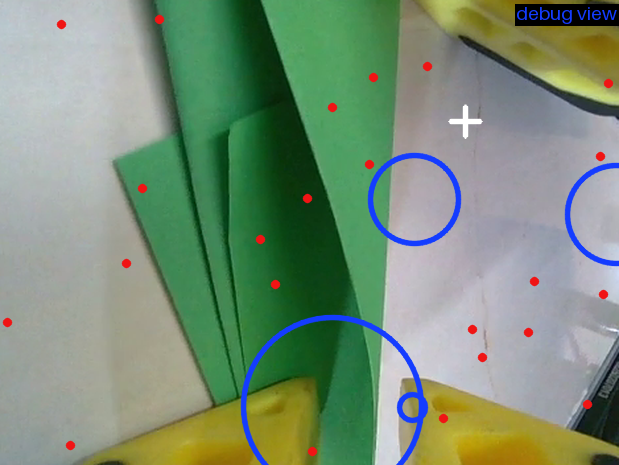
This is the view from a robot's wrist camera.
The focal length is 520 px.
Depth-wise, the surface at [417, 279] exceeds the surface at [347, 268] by 30 mm.
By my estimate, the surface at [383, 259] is 94 mm from the camera.
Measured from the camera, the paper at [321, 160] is 79 mm away.
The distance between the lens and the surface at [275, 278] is 85 mm.
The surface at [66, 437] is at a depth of 68 mm.
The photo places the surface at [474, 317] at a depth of 155 mm.
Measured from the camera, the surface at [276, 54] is 75 mm away.
